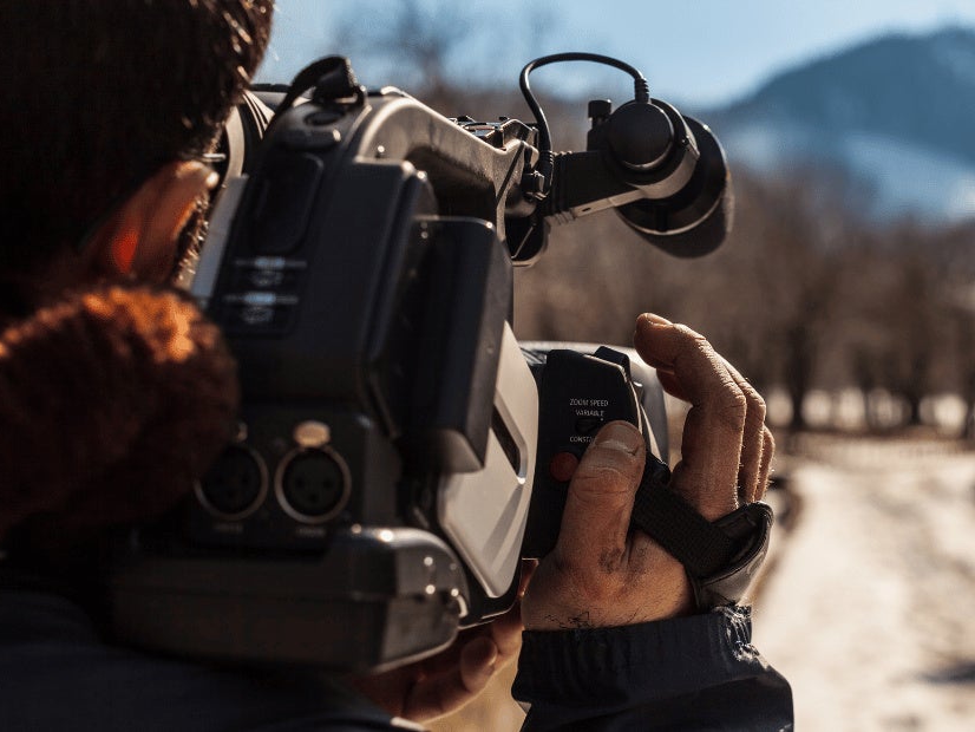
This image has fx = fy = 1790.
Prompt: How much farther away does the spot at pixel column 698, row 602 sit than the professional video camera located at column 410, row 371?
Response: Relative to the professional video camera located at column 410, row 371, the spot at pixel column 698, row 602 is further back by 0.162 m.

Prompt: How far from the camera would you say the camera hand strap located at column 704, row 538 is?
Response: The picture puts the camera hand strap located at column 704, row 538 at a depth of 0.931 m.

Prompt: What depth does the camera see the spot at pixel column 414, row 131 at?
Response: The distance between the lens and the spot at pixel column 414, row 131 is 0.844 m.

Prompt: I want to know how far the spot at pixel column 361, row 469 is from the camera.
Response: Along the camera's viewing axis, the spot at pixel column 361, row 469 is 0.754 m out.

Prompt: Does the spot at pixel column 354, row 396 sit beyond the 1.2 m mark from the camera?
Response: Nope.

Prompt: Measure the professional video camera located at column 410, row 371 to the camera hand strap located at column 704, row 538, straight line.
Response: The real-world distance between the professional video camera located at column 410, row 371 and the camera hand strap located at column 704, row 538 is approximately 0.216 m.

